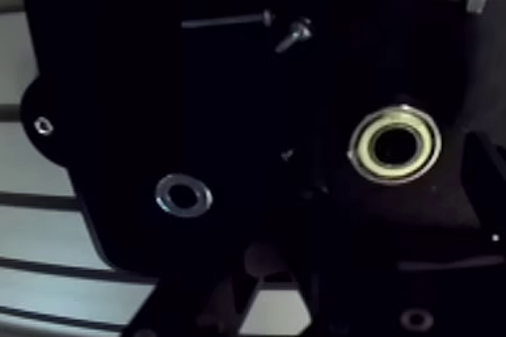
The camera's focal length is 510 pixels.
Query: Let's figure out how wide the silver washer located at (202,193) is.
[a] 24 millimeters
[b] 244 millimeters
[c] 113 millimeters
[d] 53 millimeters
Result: [a] 24 millimeters
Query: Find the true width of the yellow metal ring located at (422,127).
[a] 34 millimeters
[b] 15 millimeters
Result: [a] 34 millimeters
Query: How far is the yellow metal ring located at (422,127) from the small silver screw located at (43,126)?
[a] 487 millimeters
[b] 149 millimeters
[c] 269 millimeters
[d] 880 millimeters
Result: [b] 149 millimeters
